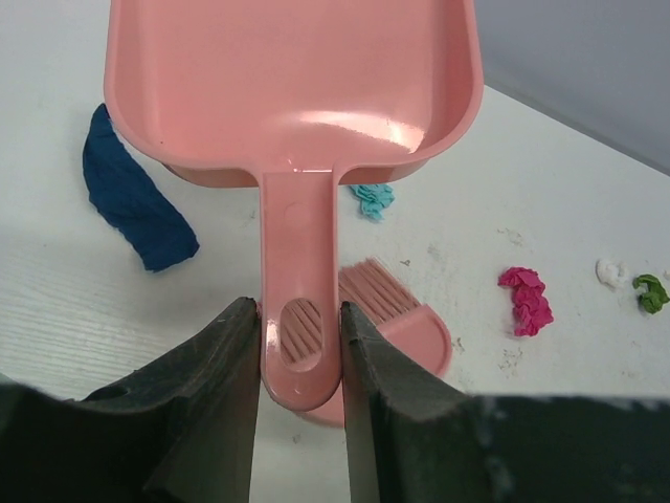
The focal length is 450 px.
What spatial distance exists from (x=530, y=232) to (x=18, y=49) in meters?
0.547

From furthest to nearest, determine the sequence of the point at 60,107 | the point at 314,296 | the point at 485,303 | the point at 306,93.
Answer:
the point at 485,303 → the point at 60,107 → the point at 306,93 → the point at 314,296

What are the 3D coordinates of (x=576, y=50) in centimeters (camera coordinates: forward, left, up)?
(56.7, -29.6, 24.6)

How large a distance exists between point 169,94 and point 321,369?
0.366 ft

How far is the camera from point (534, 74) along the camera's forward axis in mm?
611

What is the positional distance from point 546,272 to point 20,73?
563 mm

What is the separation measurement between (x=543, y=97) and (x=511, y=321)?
0.334 m

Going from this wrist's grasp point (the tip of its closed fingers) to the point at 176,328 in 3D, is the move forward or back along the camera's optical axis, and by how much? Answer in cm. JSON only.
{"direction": "forward", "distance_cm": 19.9}

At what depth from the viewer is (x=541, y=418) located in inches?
1.27

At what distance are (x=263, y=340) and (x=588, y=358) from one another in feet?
1.662

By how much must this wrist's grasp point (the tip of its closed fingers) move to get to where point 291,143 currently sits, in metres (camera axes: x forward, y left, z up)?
(0.017, 0.004, 0.058)

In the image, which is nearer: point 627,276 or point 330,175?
point 330,175

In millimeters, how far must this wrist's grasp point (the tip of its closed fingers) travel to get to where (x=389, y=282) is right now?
184

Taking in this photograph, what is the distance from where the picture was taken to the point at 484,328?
1.559 ft

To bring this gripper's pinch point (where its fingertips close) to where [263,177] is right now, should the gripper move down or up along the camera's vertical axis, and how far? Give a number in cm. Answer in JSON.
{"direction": "up", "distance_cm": 4.2}

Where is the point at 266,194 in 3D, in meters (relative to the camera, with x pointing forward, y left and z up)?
(0.142, 0.022, 0.018)

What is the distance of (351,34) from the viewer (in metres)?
0.168

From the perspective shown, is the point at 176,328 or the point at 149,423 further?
the point at 176,328

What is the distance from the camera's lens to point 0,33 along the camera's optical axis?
0.359 m

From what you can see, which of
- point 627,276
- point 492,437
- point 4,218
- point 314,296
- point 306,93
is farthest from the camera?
point 627,276

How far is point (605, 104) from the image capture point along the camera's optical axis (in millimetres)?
641

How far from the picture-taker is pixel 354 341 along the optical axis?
0.105 metres

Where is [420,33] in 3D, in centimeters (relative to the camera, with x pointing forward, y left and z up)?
(17.4, -3.2, 8.3)

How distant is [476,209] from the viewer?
0.523 meters

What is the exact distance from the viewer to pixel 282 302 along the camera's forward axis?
0.139m

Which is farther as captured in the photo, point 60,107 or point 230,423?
point 60,107

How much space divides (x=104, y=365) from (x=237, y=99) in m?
0.245
